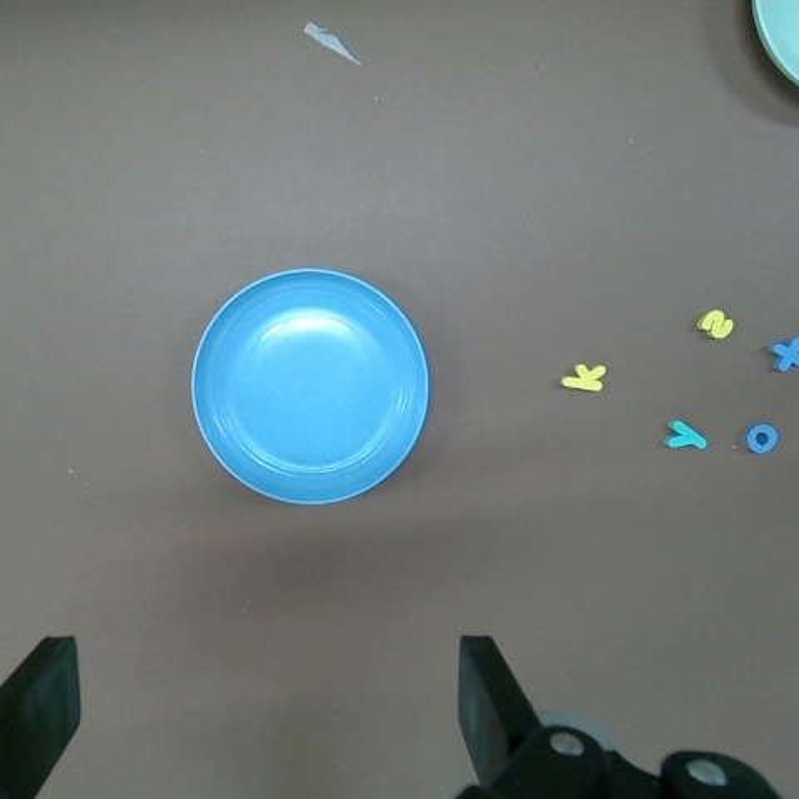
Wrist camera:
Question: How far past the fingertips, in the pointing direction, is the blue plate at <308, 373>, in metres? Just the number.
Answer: 0.395

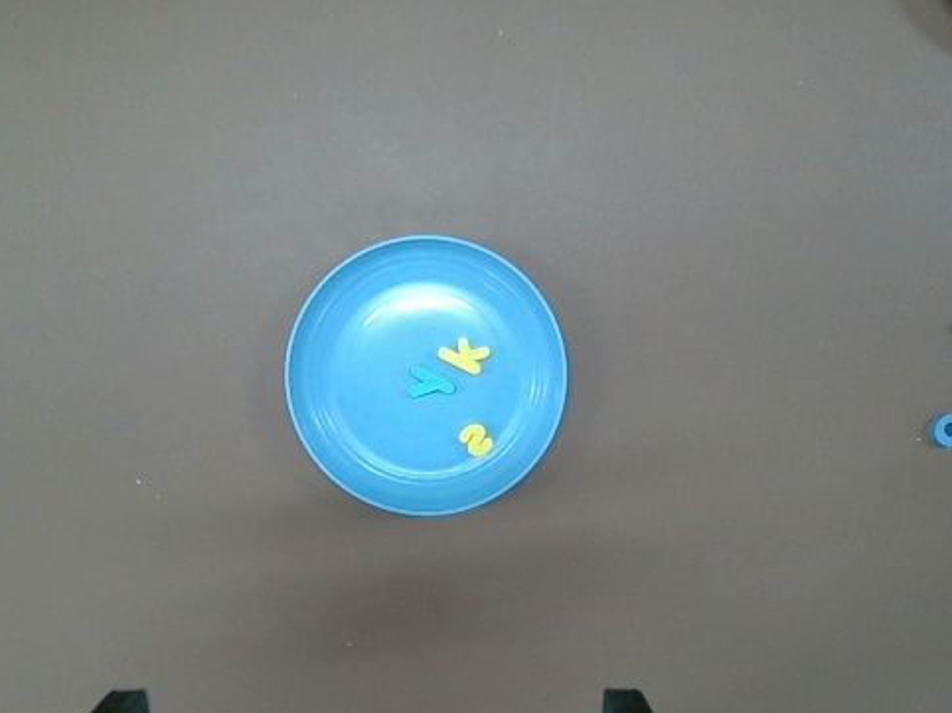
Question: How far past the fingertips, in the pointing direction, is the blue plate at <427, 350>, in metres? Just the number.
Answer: 0.396

